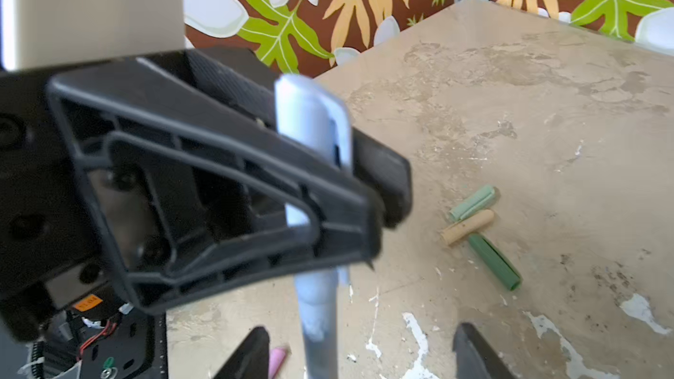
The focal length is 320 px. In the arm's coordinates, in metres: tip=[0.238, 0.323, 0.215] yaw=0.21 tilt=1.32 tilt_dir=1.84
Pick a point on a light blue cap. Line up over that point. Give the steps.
Light blue cap: pixel (305, 123)
Where the gripper would land: (355, 344)
Error right in the image ~ 0.003 m
Error up in the image ~ 0.023 m
Image right, in the arm's axes = (cos(yaw), sin(yaw)) = (cos(0.21), sin(0.21)) = (0.978, 0.208)
Image up, in the arm's axes = (-sin(yaw), cos(yaw)) = (-0.208, 0.978)
Move = error right * image right + error up * image up = 0.003 * (0.978, 0.208) + 0.023 * (-0.208, 0.978) = (-0.002, 0.023) m
New position = tip + move = (0.238, 0.323) + (-0.002, 0.023) = (0.236, 0.346) m
Length of the move = sqrt((-0.002)**2 + 0.023**2) = 0.023 m
Lined up already (within 0.02 m)? 0.023 >= 0.02, so no
